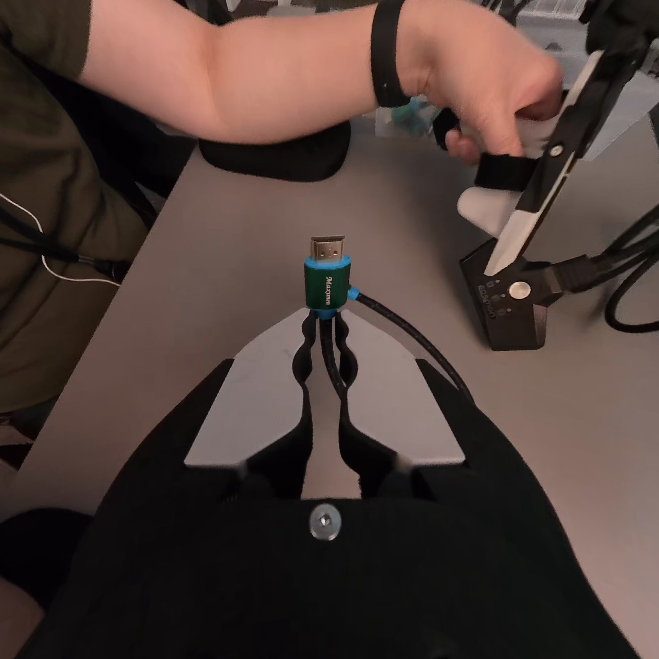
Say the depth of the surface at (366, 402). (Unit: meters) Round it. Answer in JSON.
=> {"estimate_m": 0.08}
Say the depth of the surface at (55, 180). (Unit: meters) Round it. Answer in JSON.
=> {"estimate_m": 0.29}
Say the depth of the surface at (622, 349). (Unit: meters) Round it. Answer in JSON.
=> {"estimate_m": 0.26}
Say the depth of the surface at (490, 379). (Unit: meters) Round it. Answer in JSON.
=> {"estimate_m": 0.25}
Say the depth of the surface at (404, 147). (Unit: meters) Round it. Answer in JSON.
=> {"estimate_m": 0.35}
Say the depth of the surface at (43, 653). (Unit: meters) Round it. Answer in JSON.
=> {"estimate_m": 0.04}
